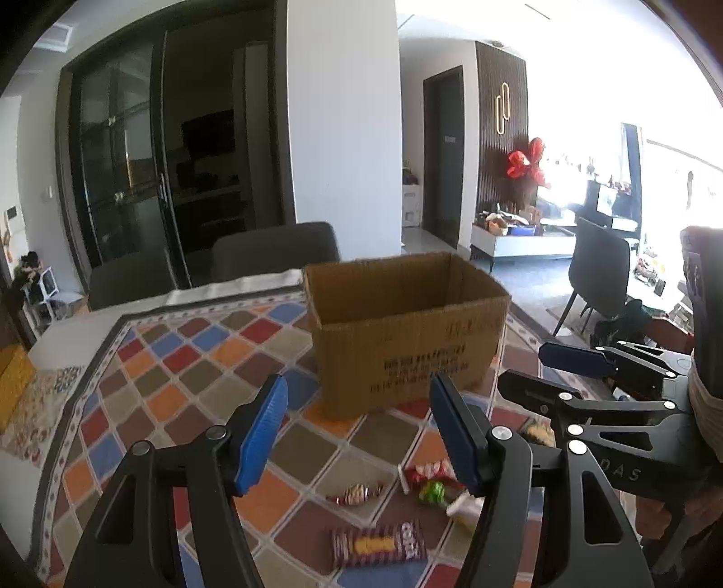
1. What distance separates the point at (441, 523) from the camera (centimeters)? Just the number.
21.0
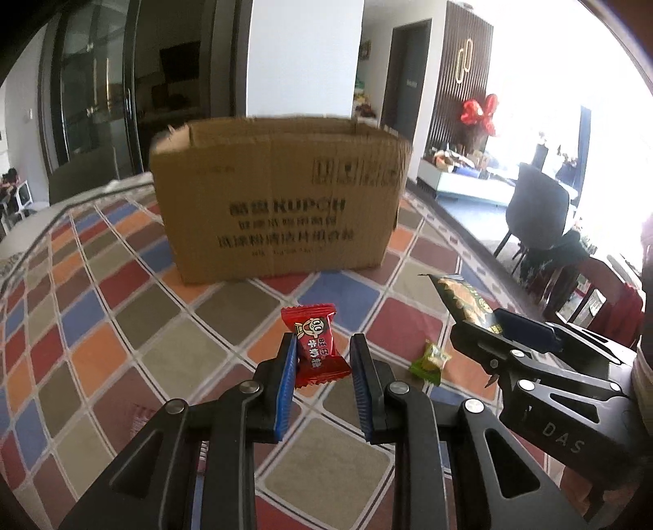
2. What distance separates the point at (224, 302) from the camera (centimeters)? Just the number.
23.8
